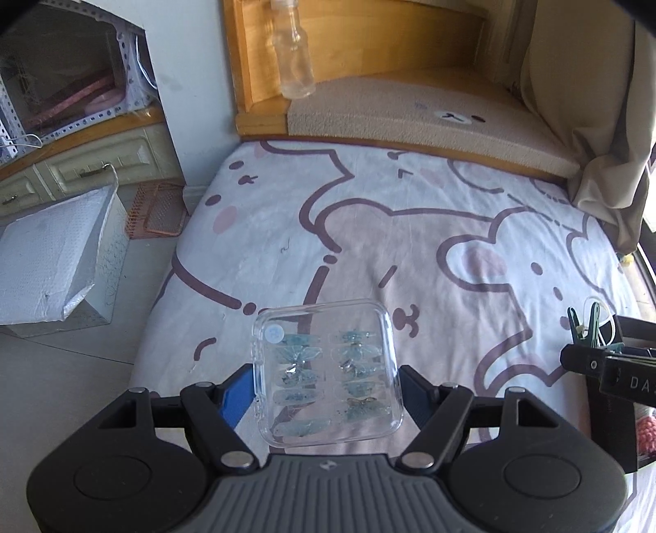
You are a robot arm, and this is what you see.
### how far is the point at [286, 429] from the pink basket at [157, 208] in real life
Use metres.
0.61 m

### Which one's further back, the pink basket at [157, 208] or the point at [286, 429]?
The pink basket at [157, 208]

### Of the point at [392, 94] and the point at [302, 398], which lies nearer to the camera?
The point at [302, 398]

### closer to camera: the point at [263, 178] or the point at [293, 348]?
The point at [293, 348]

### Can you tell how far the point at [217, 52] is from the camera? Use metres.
0.32 m

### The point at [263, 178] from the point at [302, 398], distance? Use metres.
0.36 m

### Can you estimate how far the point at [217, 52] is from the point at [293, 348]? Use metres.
0.45 m

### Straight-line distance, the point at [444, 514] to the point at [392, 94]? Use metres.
0.59 m

